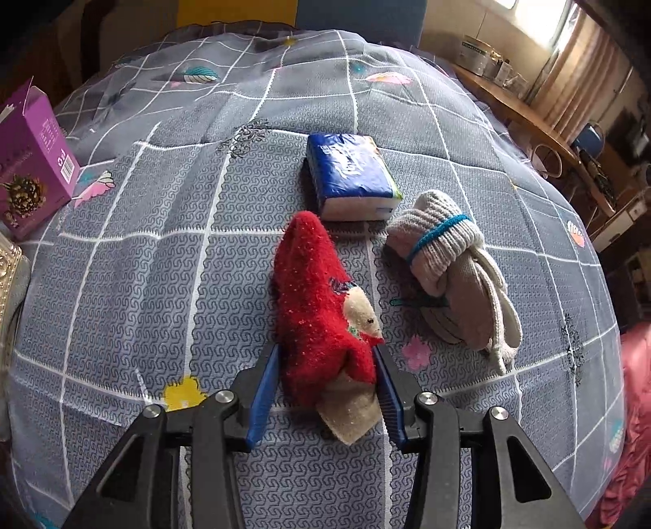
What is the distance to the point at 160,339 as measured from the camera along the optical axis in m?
0.116

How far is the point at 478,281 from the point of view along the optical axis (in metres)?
0.113

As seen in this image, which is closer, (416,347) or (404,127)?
(416,347)

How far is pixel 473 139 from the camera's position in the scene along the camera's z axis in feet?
0.774

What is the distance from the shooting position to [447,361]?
0.432 feet

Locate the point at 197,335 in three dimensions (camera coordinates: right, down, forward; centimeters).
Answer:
(-6.8, 2.8, 12.1)

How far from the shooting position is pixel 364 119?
0.210 metres

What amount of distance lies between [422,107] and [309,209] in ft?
0.740

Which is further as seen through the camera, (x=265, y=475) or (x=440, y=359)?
(x=440, y=359)

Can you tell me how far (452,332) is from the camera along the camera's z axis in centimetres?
14.0

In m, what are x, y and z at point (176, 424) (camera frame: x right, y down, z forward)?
(-0.049, 0.047, 0.063)

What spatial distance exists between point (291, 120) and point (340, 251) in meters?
0.147

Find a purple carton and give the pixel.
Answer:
(33, 163)

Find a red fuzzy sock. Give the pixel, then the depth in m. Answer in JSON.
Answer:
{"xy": [315, 297], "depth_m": 0.109}

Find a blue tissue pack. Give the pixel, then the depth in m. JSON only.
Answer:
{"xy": [350, 175], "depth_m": 0.149}

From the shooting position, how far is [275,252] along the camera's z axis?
0.486 feet

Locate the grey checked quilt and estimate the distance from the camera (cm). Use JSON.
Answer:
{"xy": [143, 244], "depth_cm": 13.7}

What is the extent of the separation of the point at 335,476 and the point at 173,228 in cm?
17.9

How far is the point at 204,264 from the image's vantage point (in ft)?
0.457

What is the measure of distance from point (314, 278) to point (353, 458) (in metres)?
0.092

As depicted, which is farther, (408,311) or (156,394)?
(408,311)
